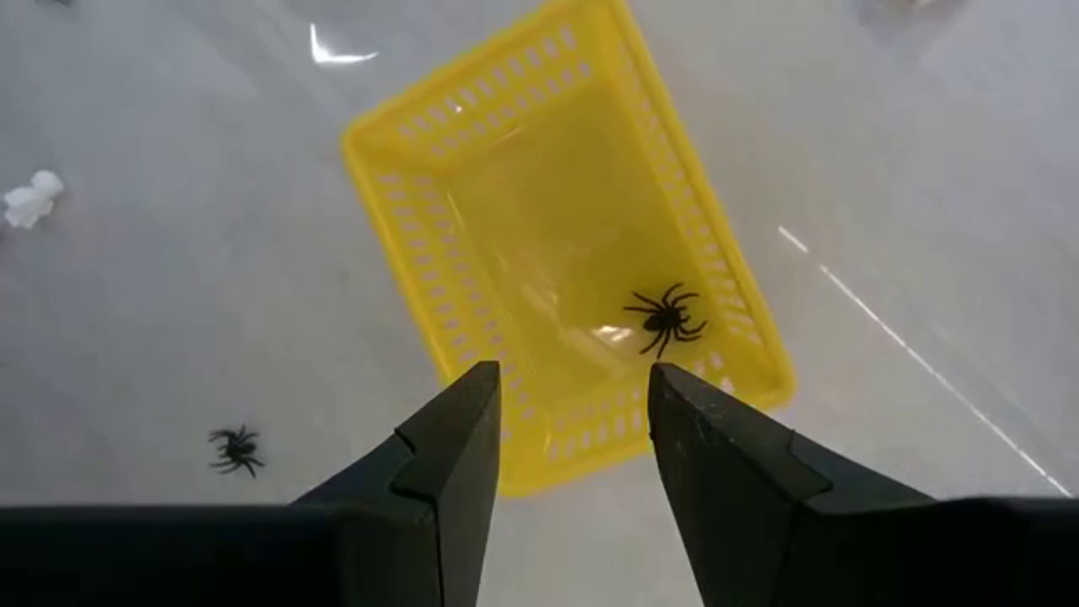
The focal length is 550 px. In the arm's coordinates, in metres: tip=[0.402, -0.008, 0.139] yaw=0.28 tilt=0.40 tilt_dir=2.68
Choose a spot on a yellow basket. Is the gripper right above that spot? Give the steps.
Yellow basket: pixel (422, 152)
Where the gripper would land: (655, 317)
Gap right in the image ~ -0.095 m
Gap up in the image ~ 0.068 m
Image right, in the arm's axes = (cos(yaw), sin(yaw)) = (cos(0.28), sin(0.28)) = (0.961, 0.276)
Image up, in the arm's axes = (-sin(yaw), cos(yaw)) = (-0.276, 0.961)
Move = gap right * image right + gap up * image up = -0.095 * (0.961, 0.276) + 0.068 * (-0.276, 0.961) = (-0.110, 0.039) m
Goal = tip + move = (0.402, -0.008) + (-0.110, 0.039) = (0.292, 0.031) m
Distance to move = sqrt((-0.110)**2 + 0.039**2) = 0.117 m
Lined up (within 0.02 m)? 0.117 >= 0.02, so no
